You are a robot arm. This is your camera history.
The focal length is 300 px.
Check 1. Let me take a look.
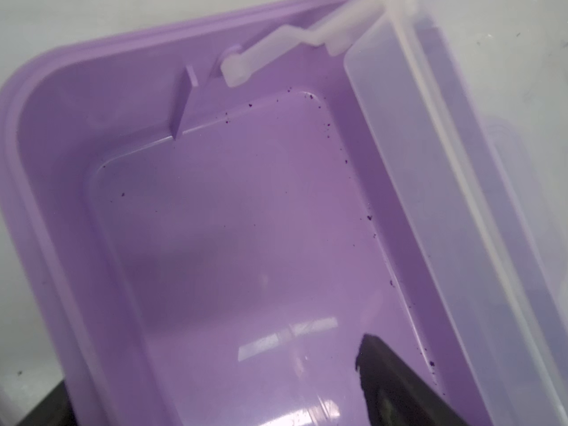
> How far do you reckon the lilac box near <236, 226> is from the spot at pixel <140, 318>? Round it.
distance from the lilac box near <236, 226> to the spot at pixel <140, 318> is roughly 0.06 m
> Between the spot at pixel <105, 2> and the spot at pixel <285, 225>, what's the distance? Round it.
The estimated distance from the spot at pixel <285, 225> to the spot at pixel <105, 2> is 0.14 m.
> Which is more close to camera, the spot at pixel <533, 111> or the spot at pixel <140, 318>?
Out of the spot at pixel <533, 111> and the spot at pixel <140, 318>, closest to the camera is the spot at pixel <140, 318>.
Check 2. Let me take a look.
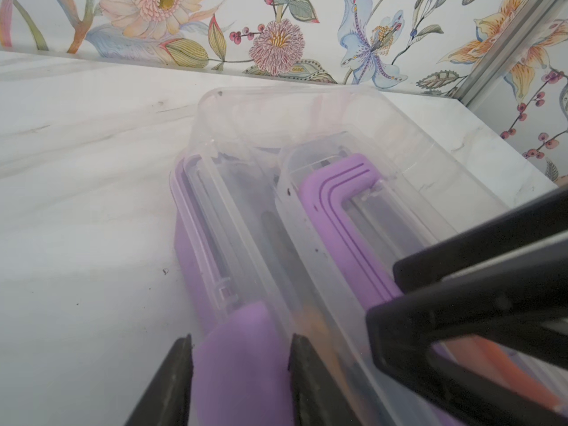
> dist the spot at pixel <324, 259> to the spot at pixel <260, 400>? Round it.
The 3D distance between the spot at pixel <324, 259> and the spot at pixel <260, 400> comes to 0.05 m.
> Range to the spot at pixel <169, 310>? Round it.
In camera coordinates, the spot at pixel <169, 310> has a depth of 0.20 m.
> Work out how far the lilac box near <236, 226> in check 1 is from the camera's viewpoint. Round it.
Measured from the camera, the lilac box near <236, 226> in check 1 is 0.15 m away.
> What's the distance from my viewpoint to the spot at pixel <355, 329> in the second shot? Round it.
Along the camera's viewing axis, the spot at pixel <355, 329> in the second shot is 0.10 m out.
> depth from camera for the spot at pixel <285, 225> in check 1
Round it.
In camera coordinates, the spot at pixel <285, 225> in check 1 has a depth of 0.16 m.
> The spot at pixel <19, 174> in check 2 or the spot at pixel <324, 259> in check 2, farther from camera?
Out of the spot at pixel <19, 174> in check 2 and the spot at pixel <324, 259> in check 2, the one further from the camera is the spot at pixel <19, 174> in check 2.
